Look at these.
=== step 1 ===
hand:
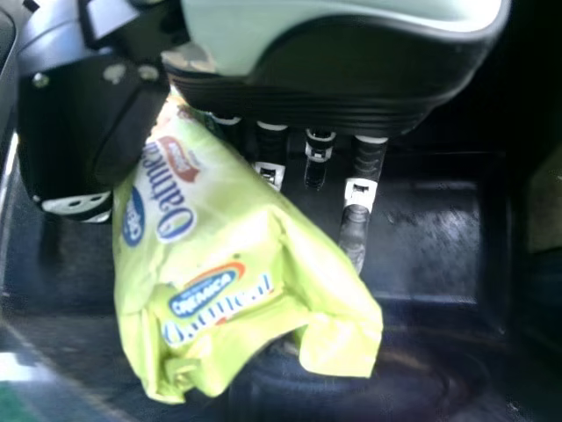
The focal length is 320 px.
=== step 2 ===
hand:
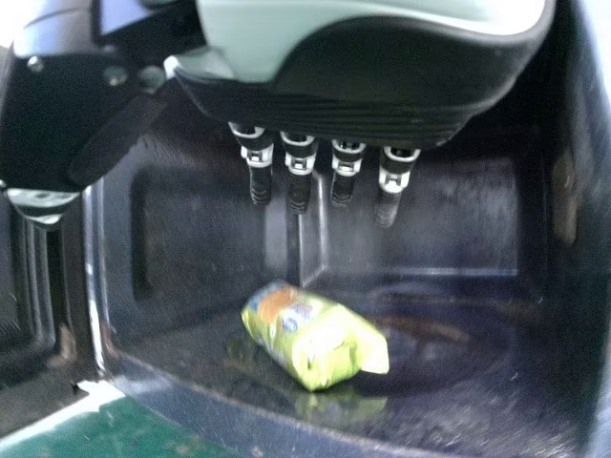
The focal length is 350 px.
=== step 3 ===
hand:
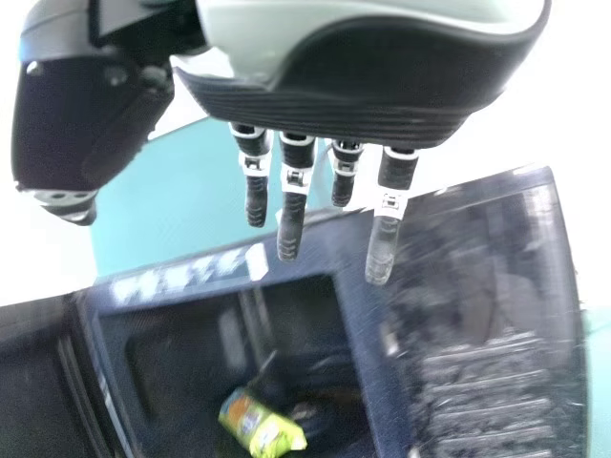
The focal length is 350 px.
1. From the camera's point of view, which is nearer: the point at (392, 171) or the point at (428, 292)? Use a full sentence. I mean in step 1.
Of the point at (392, 171) and the point at (428, 292), the lower depth value goes to the point at (428, 292).
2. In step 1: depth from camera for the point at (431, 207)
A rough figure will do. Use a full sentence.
From where the picture was taken, the point at (431, 207) is about 0.31 metres away.
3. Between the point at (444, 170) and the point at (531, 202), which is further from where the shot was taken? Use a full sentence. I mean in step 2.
Between the point at (531, 202) and the point at (444, 170), the more distant from the lens is the point at (444, 170).
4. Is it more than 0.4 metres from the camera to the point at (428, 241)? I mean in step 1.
no
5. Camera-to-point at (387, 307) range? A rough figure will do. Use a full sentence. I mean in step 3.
The distance from the camera to the point at (387, 307) is 0.19 metres.
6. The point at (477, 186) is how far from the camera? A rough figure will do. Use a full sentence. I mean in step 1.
The point at (477, 186) has a depth from the camera of 0.29 metres.
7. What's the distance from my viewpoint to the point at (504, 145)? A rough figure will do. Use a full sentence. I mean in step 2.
The camera is separated from the point at (504, 145) by 0.34 metres.
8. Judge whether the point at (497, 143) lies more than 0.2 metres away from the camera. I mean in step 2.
yes
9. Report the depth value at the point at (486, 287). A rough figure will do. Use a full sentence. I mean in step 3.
The estimated depth of the point at (486, 287) from the camera is 0.17 metres.
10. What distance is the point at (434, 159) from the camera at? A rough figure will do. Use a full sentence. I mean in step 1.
The distance between the camera and the point at (434, 159) comes out to 0.32 metres.
